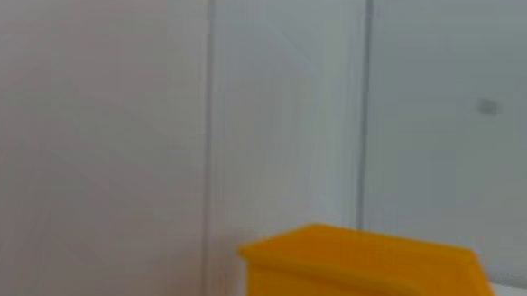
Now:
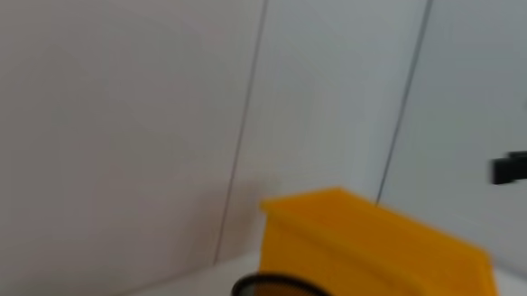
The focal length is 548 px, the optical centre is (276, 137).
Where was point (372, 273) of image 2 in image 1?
[363, 291]
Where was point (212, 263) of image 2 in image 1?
out of view
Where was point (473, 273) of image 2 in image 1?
[464, 275]
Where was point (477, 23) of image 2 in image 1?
[410, 48]
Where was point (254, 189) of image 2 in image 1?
[230, 244]
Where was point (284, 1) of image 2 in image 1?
[222, 51]
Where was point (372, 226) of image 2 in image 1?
[354, 253]
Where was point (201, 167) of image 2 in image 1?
[170, 227]
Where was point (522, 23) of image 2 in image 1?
[451, 39]
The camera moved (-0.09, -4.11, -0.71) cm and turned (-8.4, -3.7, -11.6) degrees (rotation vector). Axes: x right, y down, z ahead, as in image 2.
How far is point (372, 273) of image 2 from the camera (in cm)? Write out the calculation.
Match in image 1: (363, 291)
Lens distortion: small
With the camera's turn undone = (363, 291) rotated by (8.4, 3.7, 11.6) degrees = (372, 226)
Parallax in y = 226 - 273 = -47 px
Pixels from centre = 226 - 137 = 89 px
Depth = (focal length * move down - pixels from centre * move ahead) / parallax = (548 * (-4.11) - 89 * (-0.71)) / (-47) = (-2252.28 - (-63.19)) / (-47) = -2189.09 / (-47) = 46.6 cm
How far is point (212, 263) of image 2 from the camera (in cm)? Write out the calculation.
Match in image 1: out of view, so can't triangulate
Estimated depth ~ 63.3 cm
